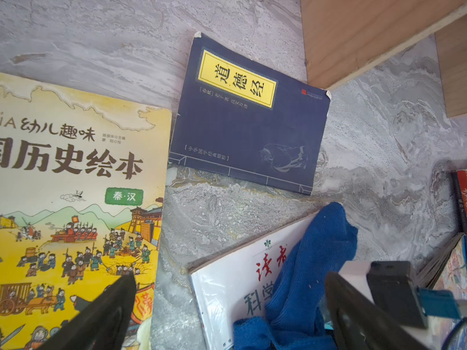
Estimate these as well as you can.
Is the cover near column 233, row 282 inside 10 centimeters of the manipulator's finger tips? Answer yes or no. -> no
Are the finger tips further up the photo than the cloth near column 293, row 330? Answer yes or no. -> Yes.
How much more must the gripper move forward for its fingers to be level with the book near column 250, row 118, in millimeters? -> Still 168 millimeters.
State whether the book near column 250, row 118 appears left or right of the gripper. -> Right, judging by the image.
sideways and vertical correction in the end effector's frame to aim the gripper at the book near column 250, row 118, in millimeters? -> It's 24 millimeters right and 37 millimeters up.
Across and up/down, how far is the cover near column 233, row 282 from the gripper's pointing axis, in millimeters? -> Move 3 millimeters right and 109 millimeters down.
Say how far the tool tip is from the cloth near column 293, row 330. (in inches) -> The gap is 6.4 inches.
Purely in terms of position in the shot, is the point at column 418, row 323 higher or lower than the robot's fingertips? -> In the shot, the point at column 418, row 323 appears lower than the robot's fingertips.
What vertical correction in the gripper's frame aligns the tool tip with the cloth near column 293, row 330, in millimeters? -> Shift 140 millimeters down.
